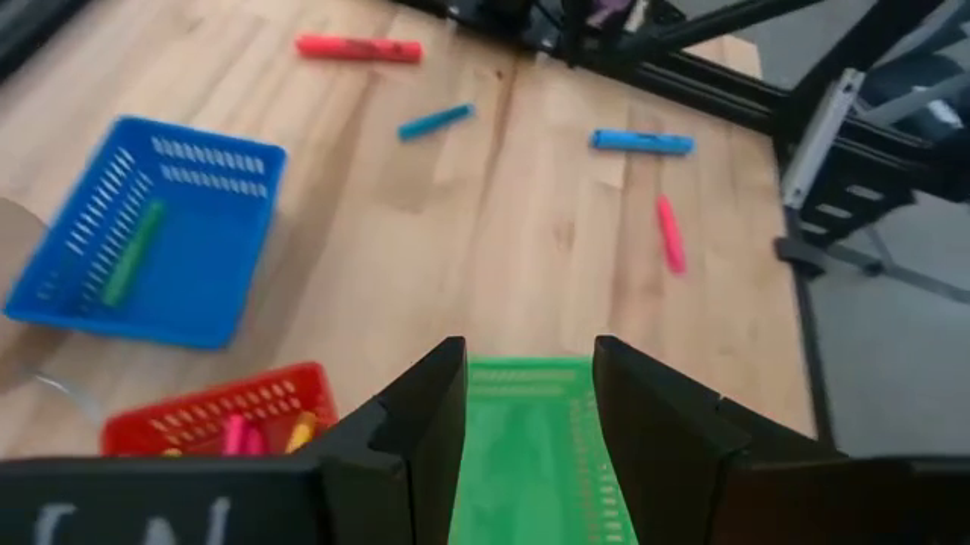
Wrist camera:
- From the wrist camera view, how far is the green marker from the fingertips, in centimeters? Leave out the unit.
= 34.8
